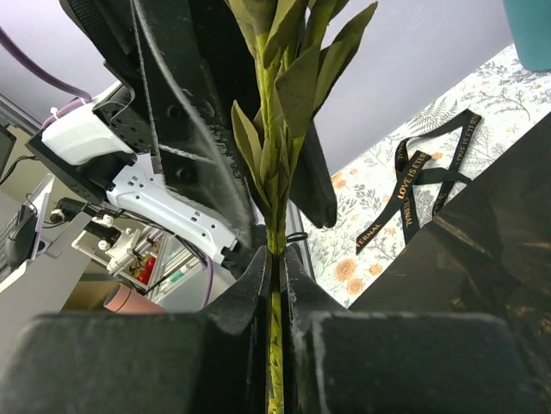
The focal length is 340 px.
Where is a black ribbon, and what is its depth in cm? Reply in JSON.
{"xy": [402, 200], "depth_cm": 53.8}
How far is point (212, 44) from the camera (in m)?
0.161
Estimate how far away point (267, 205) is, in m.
0.122
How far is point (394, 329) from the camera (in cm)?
3.3
